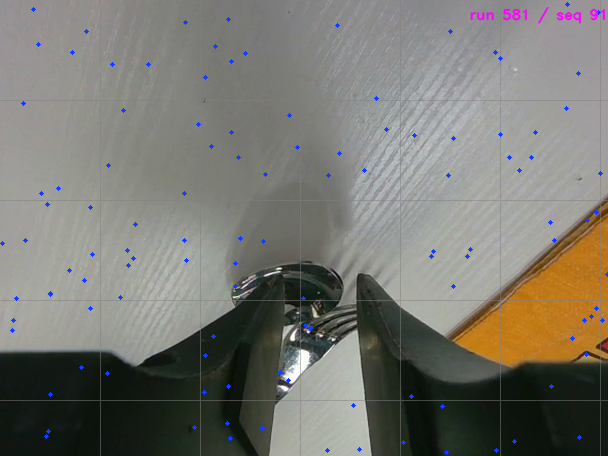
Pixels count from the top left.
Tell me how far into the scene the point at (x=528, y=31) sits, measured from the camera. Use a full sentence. The point at (x=528, y=31) lies at roughly 115 millimetres from the camera.
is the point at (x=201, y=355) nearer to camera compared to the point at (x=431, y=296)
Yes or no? yes
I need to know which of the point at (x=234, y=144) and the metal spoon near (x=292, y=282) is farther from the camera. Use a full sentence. Of the pair the point at (x=234, y=144) and the metal spoon near (x=292, y=282), the one farther out is the metal spoon near (x=292, y=282).
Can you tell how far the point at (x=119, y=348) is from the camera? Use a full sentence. The point at (x=119, y=348) is at a depth of 199 millimetres.
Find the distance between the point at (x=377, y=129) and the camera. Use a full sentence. From where the picture was taken, the point at (x=377, y=129) is about 133 millimetres away.
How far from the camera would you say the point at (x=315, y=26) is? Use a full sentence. Relative to the camera, the point at (x=315, y=26) sits at a depth of 114 millimetres.
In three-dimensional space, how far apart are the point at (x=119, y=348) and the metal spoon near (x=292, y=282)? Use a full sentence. The distance separating the point at (x=119, y=348) and the metal spoon near (x=292, y=282) is roughly 99 millimetres.
